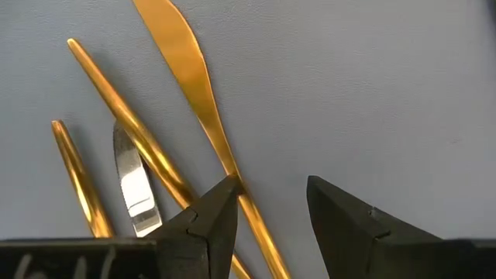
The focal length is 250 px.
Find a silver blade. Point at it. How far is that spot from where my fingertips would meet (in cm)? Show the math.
Where the fingertips would meet: at (273, 185), depth ≈ 11.0 cm
Silver blade: at (133, 174), depth ≈ 11.3 cm
Ahead = object depth - fingertip depth = 11.3 - 11.0 = 0.3 cm
Right of the fingertips ≈ -6.3 cm
Down from the fingertips ≈ -0.4 cm
Distance = √(ahead² + right² + down²) = √(0.3² + (-6.3)² + (-0.4)²) = 6.3 cm
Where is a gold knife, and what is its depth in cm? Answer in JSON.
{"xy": [186, 70], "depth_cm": 10.1}
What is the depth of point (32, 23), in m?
0.097
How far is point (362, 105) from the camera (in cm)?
10.8
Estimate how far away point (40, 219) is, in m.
0.122
